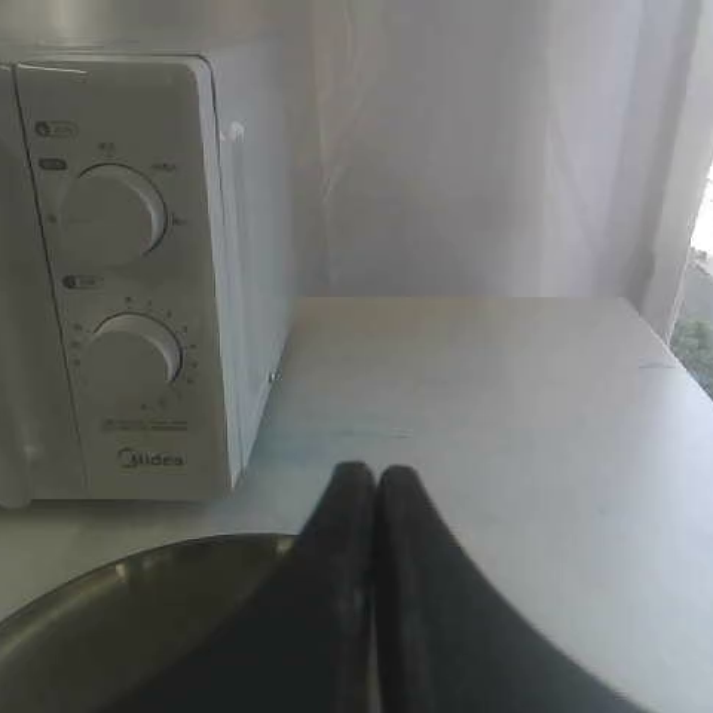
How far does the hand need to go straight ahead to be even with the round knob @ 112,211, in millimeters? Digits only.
243

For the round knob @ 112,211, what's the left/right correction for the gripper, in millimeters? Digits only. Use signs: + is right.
-121

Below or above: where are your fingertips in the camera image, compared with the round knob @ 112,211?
below

